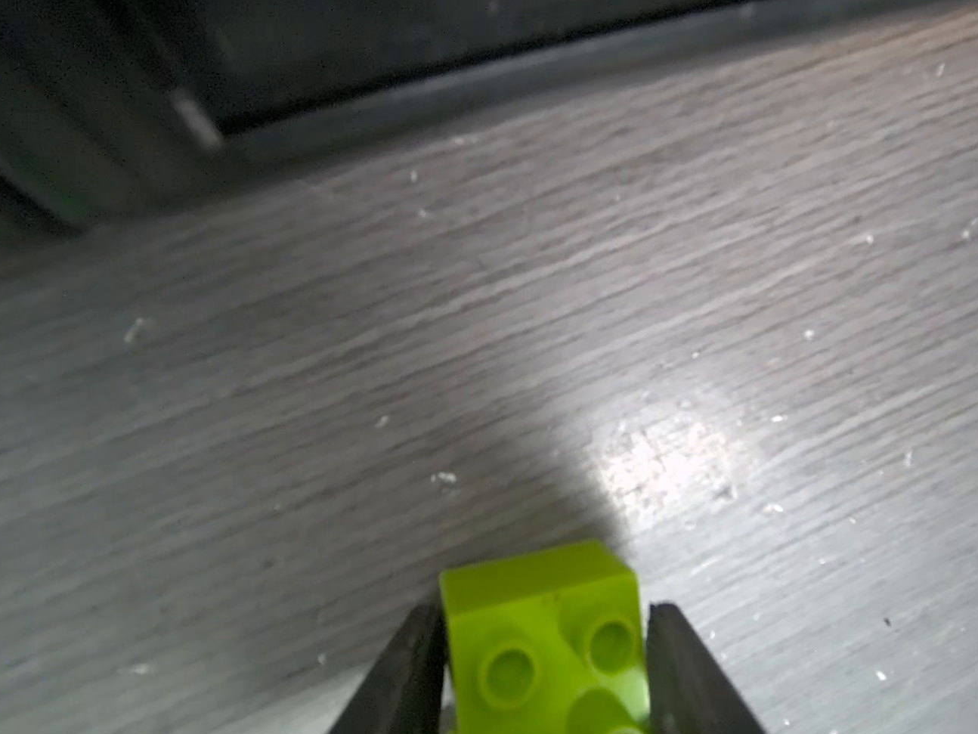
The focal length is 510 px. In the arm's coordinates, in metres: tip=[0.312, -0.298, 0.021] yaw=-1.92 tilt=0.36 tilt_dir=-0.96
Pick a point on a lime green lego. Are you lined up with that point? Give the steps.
Lime green lego: at (542, 668)
Going straight down, the gripper lands at: (534, 642)
Offset right in the picture ≈ -0.001 m
Offset up in the picture ≈ 0.007 m (as if seen from straight overhead; perspective puts the point's pixel below the landing spot)
Picture right, in the arm's axes = (cos(yaw), sin(yaw)) = (cos(-1.92), sin(-1.92)) = (-0.342, -0.940)
Picture up, in the arm's axes = (-sin(yaw), cos(yaw)) = (0.940, -0.342)
Move = offset right · picture right + offset up · picture up = -0.001 · (-0.342, -0.940) + 0.007 · (0.940, -0.342) = (0.007, -0.001) m
Target = tip + move = (0.312, -0.298) + (0.007, -0.001) = (0.319, -0.299) m
Length of the move = √(0.007² + (-0.001)²) = 0.007 m
Lined up (within 0.02 m)? 0.007 < 0.02, so yes
